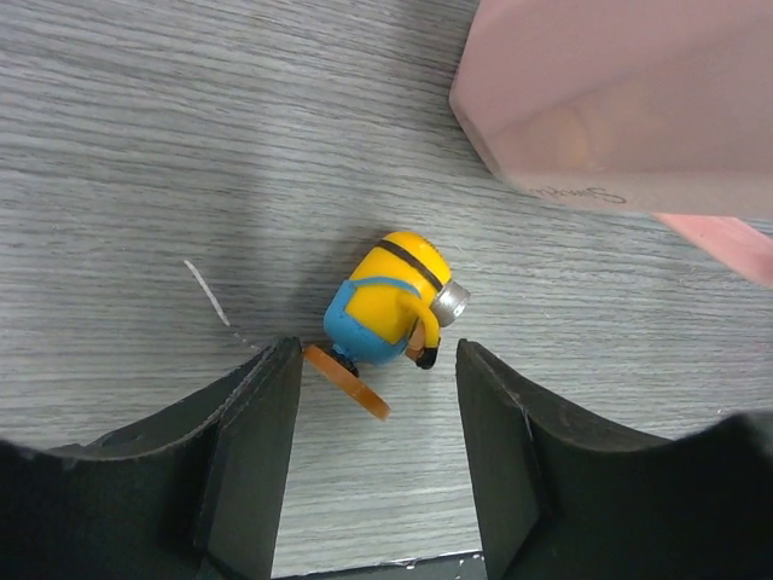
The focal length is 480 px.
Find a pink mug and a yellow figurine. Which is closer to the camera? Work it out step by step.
Pink mug: pixel (629, 105), depth: about 8.4 cm
Yellow figurine: pixel (401, 293), depth: about 13.4 cm
Compare the depths: 8.4 < 13.4
Closer to the camera: pink mug
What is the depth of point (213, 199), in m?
0.140
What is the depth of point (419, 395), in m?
0.173
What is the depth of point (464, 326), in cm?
17.4
